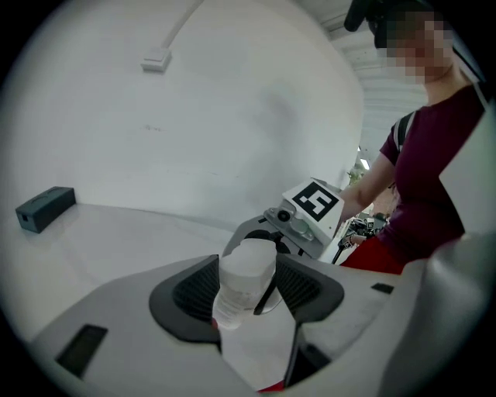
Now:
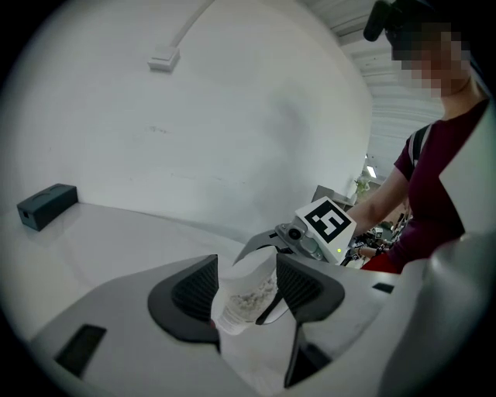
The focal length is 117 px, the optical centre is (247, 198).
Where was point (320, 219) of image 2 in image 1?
[308, 199]
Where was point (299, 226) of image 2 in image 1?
[287, 208]
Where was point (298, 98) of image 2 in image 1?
[288, 93]
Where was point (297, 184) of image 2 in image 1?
[289, 176]
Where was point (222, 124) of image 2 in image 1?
[214, 120]
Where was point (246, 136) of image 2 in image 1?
[238, 132]
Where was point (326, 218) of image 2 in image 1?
[314, 198]
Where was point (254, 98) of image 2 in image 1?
[245, 94]
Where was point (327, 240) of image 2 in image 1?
[317, 219]
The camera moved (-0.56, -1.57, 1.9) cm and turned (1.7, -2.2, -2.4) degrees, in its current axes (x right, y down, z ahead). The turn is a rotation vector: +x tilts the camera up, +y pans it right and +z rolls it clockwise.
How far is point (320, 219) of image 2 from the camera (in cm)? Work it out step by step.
Same point in image 1: (308, 199)
Lens distortion: too large to triangulate
Depth ≈ 15.6 cm
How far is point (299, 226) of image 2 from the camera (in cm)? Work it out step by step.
Same point in image 1: (287, 208)
Lens distortion: small
With the camera's turn undone = (287, 208) rotated by (-1.7, 2.2, 2.4) degrees = (292, 213)
Disparity in y = 213 - 226 = -13 px
Pixels from centre = 213 - 198 = 15 px
Depth = (focal length * move down - pixels from centre * move ahead) / disparity = (117 * (-1.57) - 15 * 1.9) / (-13) = (-183.69 - 28.5) / (-13) = -212.19 / (-13) = 16.3 cm
